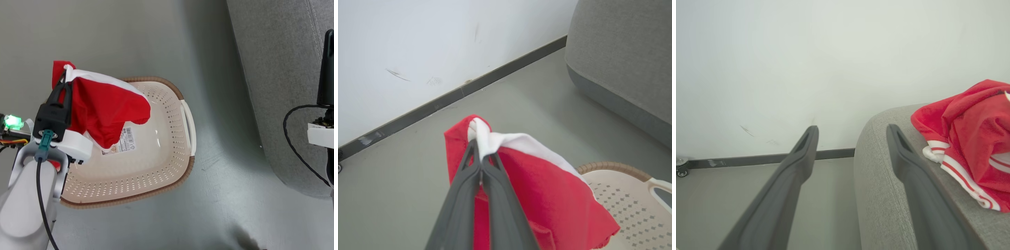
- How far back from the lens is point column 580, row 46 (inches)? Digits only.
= 16
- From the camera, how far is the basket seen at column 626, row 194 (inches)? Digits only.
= 10
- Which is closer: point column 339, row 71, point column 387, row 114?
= point column 339, row 71
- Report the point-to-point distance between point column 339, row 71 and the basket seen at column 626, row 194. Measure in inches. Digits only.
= 25
